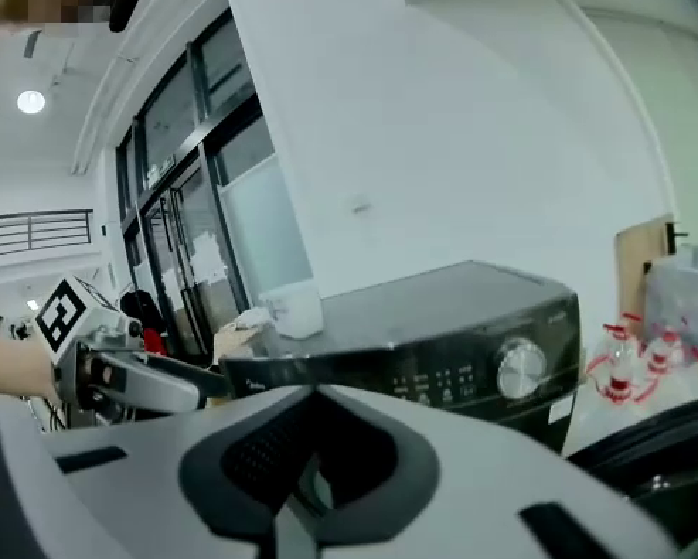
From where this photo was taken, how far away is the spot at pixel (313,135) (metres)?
1.065 metres
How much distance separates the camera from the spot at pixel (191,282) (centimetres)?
202.5 centimetres
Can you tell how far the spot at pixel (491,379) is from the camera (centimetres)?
22.1 centimetres
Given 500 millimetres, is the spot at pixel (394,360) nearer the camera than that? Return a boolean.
true
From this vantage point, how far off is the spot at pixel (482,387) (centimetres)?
22.6 centimetres
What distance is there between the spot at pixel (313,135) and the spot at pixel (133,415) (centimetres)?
134.6 centimetres
